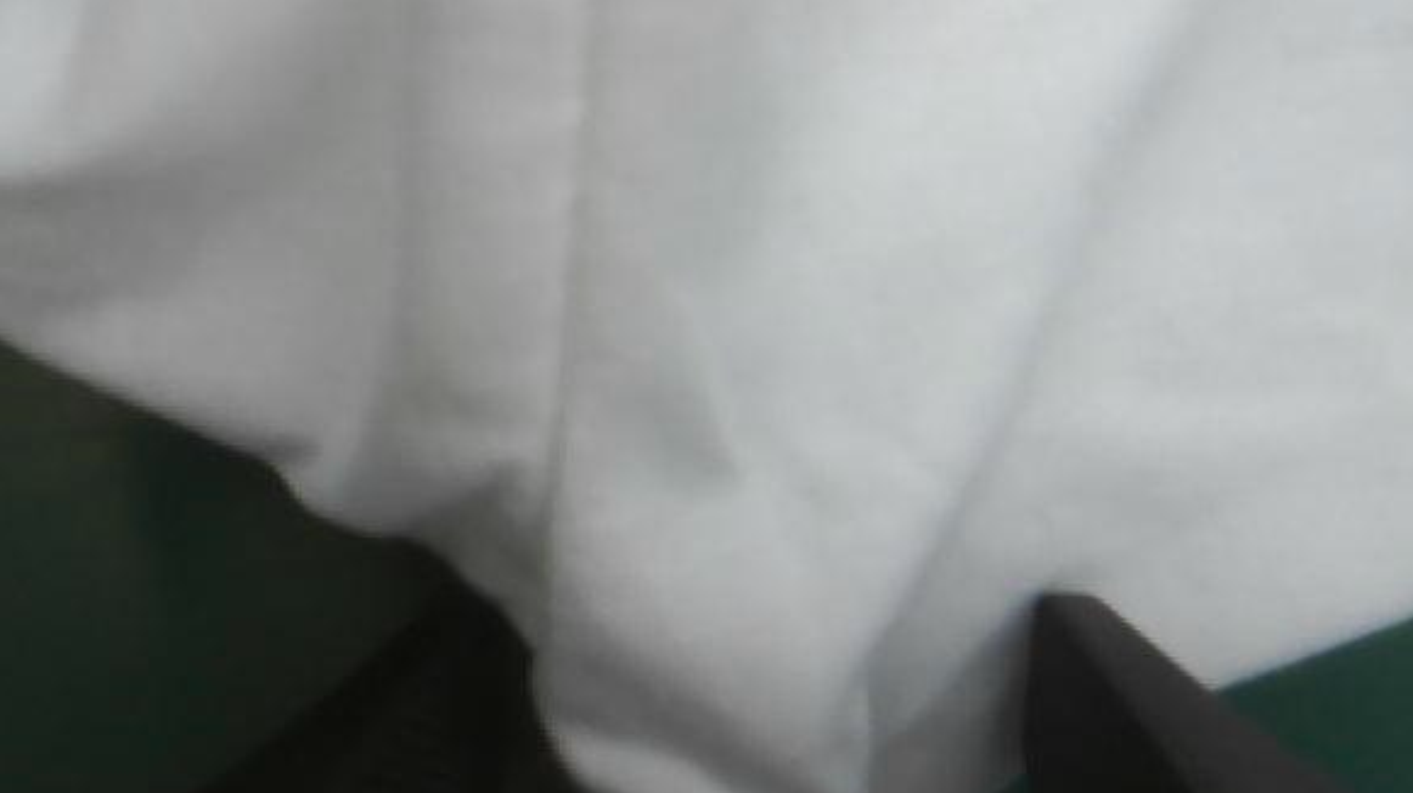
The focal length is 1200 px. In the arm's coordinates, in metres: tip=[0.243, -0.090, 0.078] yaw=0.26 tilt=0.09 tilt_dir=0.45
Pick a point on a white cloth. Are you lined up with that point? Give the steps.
White cloth: pixel (811, 251)
Going straight down, the gripper lands at: (777, 679)
Error right in the image ≈ 0.001 m
Error up in the image ≈ 0.048 m
Image right, in the arm's axes = (cos(yaw), sin(yaw)) = (cos(0.26), sin(0.26)) = (0.966, 0.257)
Image up, in the arm's axes = (-sin(yaw), cos(yaw)) = (-0.257, 0.966)
Move = error right × image right + error up × image up = 0.001 × (0.966, 0.257) + 0.048 × (-0.257, 0.966) = (-0.011, 0.047) m
Goal = tip + move = (0.243, -0.090) + (-0.011, 0.047) = (0.232, -0.043) m
Length of the move = √((-0.011)² + 0.047²) = 0.048 m
Lined up (within 0.02 m)? 0.048 ≥ 0.02, so no
